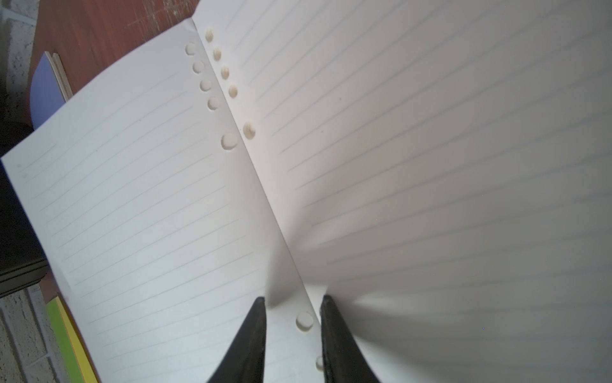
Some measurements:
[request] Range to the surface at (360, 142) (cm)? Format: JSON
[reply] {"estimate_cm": 7.8}
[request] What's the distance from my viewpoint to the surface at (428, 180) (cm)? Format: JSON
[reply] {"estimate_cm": 6.8}
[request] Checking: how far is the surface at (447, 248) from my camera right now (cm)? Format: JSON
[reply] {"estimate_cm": 6.9}
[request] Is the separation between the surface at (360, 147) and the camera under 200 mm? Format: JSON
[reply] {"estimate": true}
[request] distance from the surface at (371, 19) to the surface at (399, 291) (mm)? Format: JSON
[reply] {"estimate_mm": 88}
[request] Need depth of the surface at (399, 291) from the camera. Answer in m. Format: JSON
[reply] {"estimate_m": 0.079}
